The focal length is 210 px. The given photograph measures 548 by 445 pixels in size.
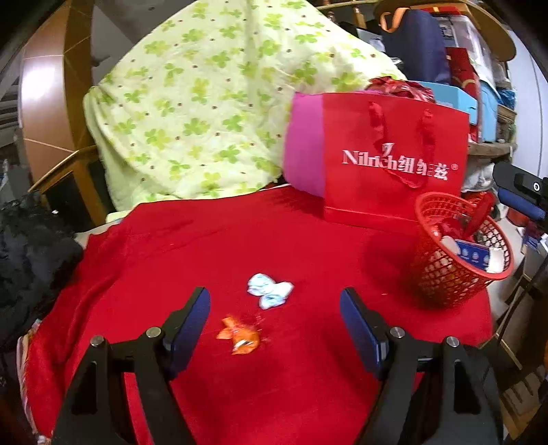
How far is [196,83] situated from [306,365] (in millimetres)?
1147

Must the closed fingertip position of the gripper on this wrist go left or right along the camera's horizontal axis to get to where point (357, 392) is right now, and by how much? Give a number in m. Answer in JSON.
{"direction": "right", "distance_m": 0.114}

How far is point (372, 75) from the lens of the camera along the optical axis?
18.78 inches

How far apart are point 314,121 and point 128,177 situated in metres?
0.92

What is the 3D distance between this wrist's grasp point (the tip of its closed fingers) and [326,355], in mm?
212

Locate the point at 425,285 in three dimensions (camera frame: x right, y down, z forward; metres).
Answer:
(0.279, 0.093, 0.305)

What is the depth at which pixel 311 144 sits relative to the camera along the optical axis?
0.61 metres

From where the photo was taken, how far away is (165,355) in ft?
0.21

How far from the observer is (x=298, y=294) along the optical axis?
0.37 metres

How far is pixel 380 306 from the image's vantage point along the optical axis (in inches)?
12.50

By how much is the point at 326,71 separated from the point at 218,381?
906mm

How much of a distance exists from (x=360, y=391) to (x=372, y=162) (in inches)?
17.43

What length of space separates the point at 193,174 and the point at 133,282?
22.00 inches

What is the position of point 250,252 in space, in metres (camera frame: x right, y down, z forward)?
(-0.054, 0.041, 0.499)

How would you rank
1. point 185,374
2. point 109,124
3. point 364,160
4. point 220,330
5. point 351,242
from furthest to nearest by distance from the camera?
1. point 109,124
2. point 351,242
3. point 364,160
4. point 220,330
5. point 185,374

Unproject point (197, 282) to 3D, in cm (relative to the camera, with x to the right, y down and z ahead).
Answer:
(-16.8, 10.6, 44.0)

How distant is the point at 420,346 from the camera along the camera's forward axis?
0.198 feet

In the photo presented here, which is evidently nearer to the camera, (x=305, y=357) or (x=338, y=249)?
(x=305, y=357)

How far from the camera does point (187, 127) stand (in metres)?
0.86

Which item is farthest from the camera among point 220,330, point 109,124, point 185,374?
point 109,124

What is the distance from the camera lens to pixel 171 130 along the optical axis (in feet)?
2.73

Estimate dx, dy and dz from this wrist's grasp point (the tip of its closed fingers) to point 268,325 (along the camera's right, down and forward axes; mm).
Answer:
(-8, 114, 195)

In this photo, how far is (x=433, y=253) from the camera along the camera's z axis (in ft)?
0.85

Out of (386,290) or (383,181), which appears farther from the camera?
(383,181)

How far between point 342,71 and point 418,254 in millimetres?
642

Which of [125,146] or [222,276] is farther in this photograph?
[125,146]

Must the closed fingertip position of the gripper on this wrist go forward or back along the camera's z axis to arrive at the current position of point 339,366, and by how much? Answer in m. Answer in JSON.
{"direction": "forward", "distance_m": 0.117}
